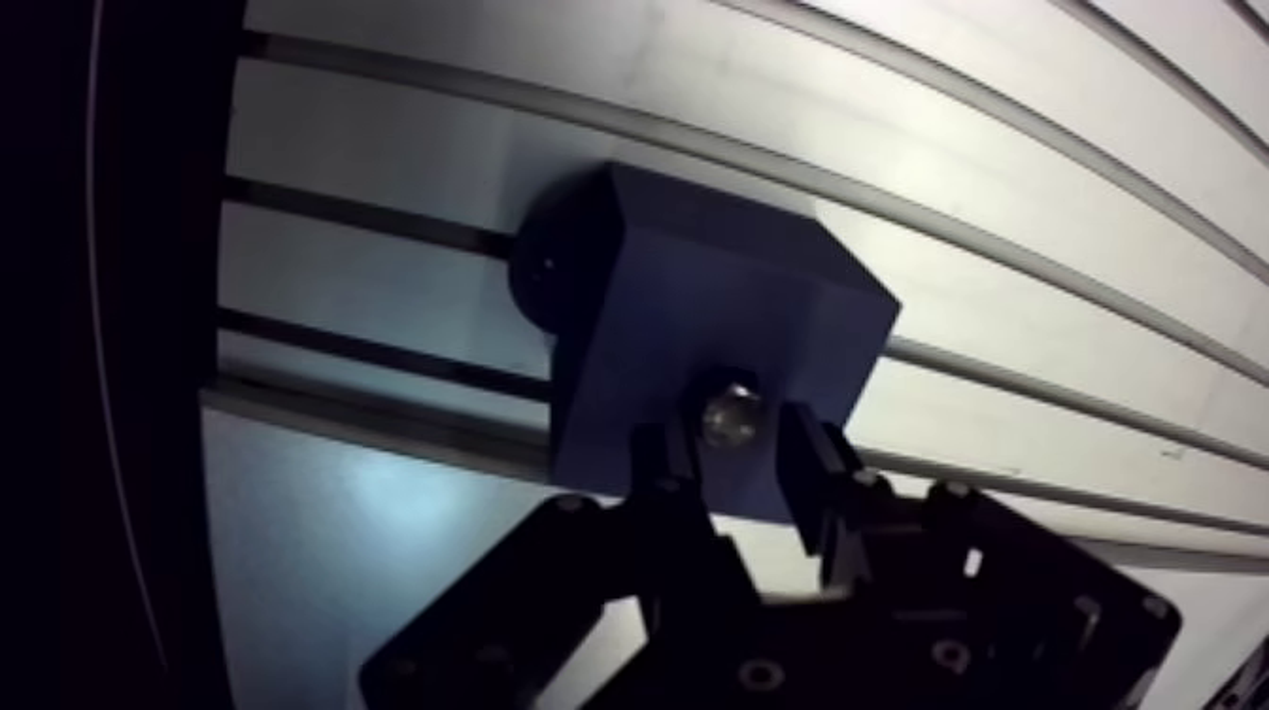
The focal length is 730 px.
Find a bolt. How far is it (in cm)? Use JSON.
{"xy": [729, 416], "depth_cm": 17.3}
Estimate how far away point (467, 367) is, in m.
0.261
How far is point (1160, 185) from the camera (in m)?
0.232
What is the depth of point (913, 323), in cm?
25.7
